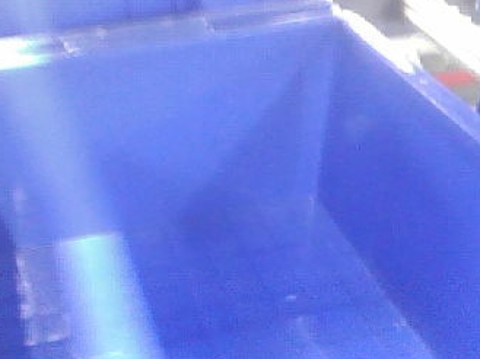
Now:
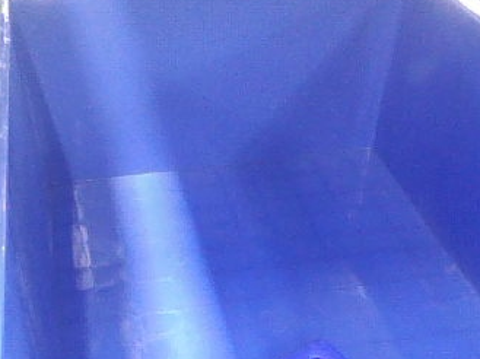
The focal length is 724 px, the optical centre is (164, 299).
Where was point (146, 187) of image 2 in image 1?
[92, 253]
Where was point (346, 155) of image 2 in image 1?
[290, 206]
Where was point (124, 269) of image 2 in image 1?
[73, 344]
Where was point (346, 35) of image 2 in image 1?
[280, 92]
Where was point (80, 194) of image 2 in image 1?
[25, 265]
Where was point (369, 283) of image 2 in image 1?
[321, 344]
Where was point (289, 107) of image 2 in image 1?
[230, 163]
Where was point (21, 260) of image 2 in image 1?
out of view
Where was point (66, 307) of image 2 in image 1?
out of view
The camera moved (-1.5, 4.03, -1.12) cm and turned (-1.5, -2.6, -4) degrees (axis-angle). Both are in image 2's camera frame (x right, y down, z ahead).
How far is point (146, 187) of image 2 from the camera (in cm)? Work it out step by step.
Match in image 1: (92, 253)
Lens distortion: small
Corrected for the turn = (92, 253) rotated by (1.5, 2.6, 4) degrees = (129, 230)
Parallax in y = 230 − 187 = 43 px
Pixels from centre = 230 − 299 = -69 px
Depth = (focal length × move down − pixels from centre × move ahead) ÷ parallax = (724 × 4.03 − (-69) × (-1.12)) ÷ 43 = (2917.72 − 77.28) ÷ 43 = 2840.44 ÷ 43 = 66.1 cm
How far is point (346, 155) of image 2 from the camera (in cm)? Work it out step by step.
Match in image 1: (290, 206)
Lens distortion: small
Corrected for the turn = (290, 206) rotated by (1.5, 2.6, 4) degrees = (332, 196)
Parallax in y = 196 − 155 = 41 px
Pixels from centre = 196 − 299 = -103 px
Depth = (focal length × move down − pixels from centre × move ahead) ÷ parallax = (724 × 4.03 − (-103) × (-1.12)) ÷ 41 = (2917.72 − 115.36) ÷ 41 = 2802.36 ÷ 41 = 68.4 cm
